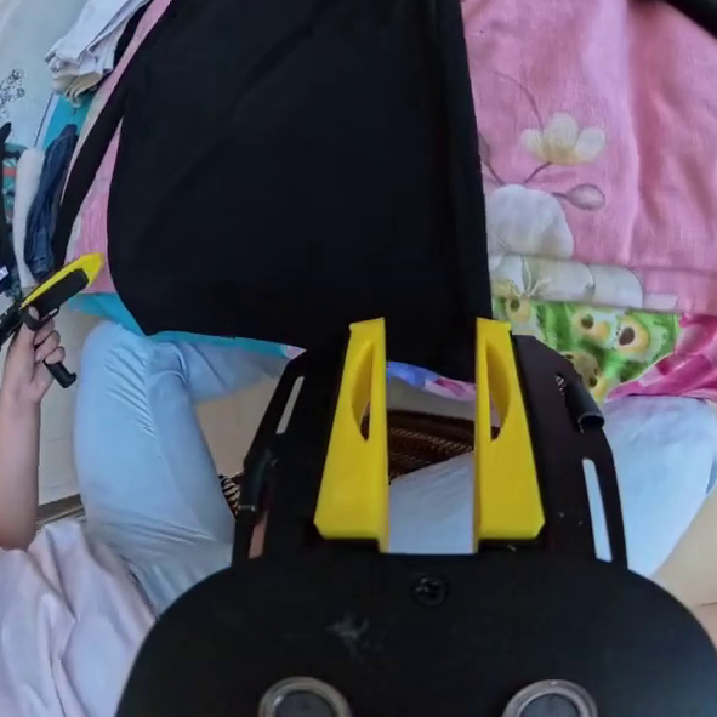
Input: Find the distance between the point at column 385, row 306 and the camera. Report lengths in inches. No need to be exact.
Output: 10 inches
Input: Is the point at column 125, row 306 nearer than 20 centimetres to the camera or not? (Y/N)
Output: N
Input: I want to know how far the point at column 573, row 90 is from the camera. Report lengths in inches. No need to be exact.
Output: 5 inches
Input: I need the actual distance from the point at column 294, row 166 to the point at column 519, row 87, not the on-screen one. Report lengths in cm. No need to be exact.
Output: 18 centimetres
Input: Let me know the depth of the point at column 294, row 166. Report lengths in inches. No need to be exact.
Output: 10 inches
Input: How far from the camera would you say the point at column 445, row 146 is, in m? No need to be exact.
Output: 0.18 metres
